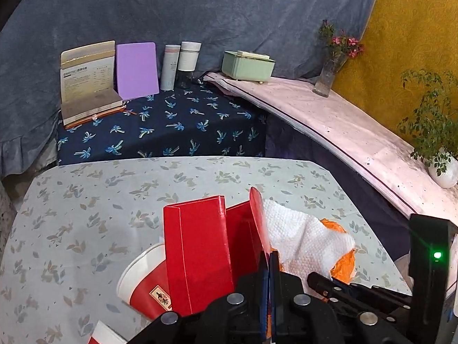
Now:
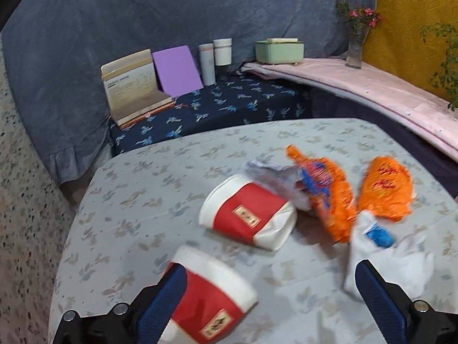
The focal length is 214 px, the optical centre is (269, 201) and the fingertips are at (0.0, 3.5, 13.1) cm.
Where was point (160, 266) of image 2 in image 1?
[84, 327]
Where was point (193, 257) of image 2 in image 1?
[108, 335]
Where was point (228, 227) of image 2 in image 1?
[144, 308]
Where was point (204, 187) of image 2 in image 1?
[128, 238]
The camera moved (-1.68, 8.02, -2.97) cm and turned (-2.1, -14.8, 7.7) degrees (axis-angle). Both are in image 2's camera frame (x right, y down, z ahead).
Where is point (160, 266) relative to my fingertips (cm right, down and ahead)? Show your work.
Same point in image 1: (84, 327)
Lens distortion: too large to triangulate
Depth by eye ≈ 21.1 cm
Right of the camera ≈ -12.3 cm
Down from the camera ≈ 7.3 cm
From the fingertips = (right, down, depth) - fingertips = (-12.3, 7.3, 21.1) - (0.0, 3.5, 13.1) = (-12.3, 3.8, 8.0) cm
Between the fingers? no
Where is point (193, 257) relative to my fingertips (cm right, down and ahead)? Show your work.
Same point in image 1: (108, 335)
Lens distortion: too large to triangulate
Depth by eye ≈ 18.2 cm
Right of the camera ≈ -6.9 cm
Down from the camera ≈ 5.2 cm
From the fingertips = (right, down, depth) - fingertips = (-6.9, 5.2, 18.2) - (0.0, 3.5, 13.1) = (-6.9, 1.7, 5.1) cm
Between the fingers? no
